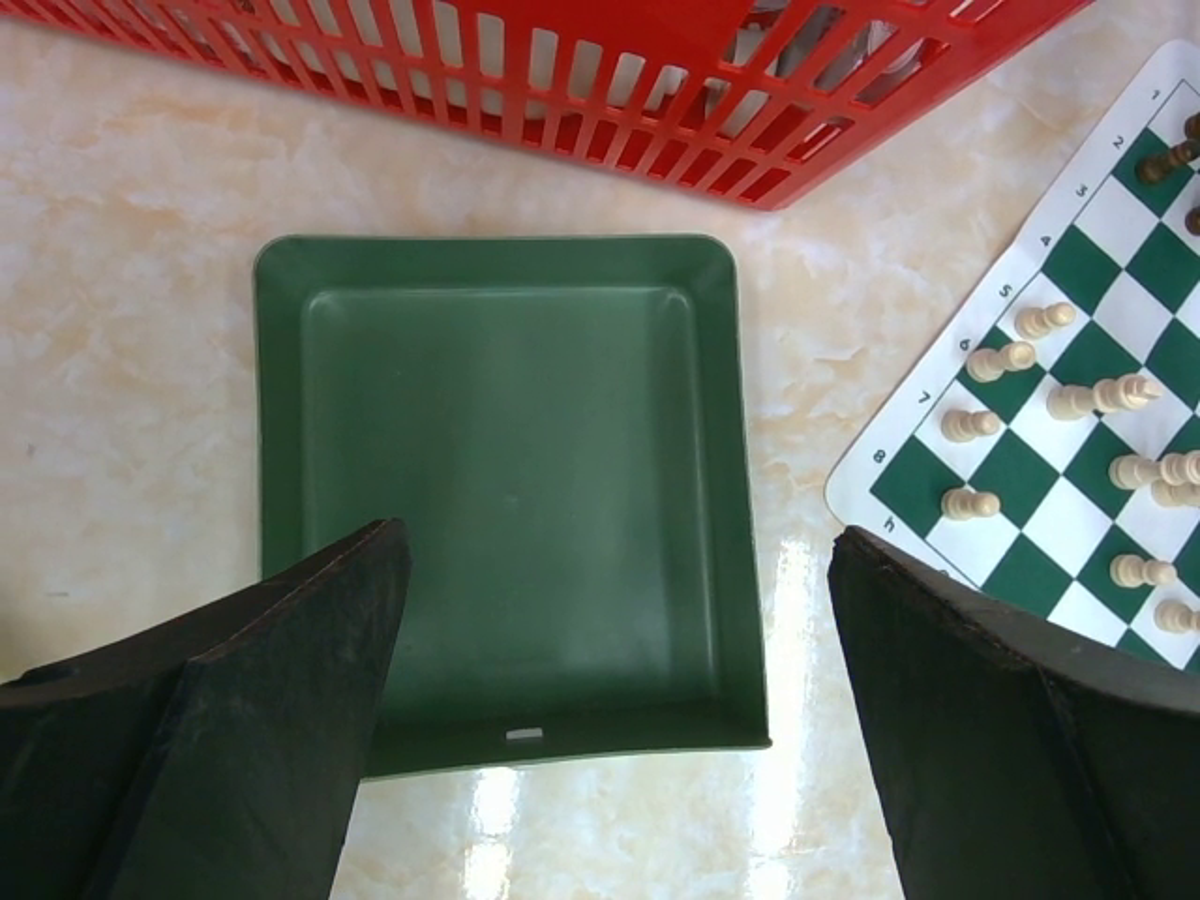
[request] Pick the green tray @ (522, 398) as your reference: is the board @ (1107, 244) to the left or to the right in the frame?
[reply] Right.
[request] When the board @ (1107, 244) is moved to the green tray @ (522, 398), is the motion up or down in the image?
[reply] Down.
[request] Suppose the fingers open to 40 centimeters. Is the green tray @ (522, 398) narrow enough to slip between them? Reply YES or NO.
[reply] YES.
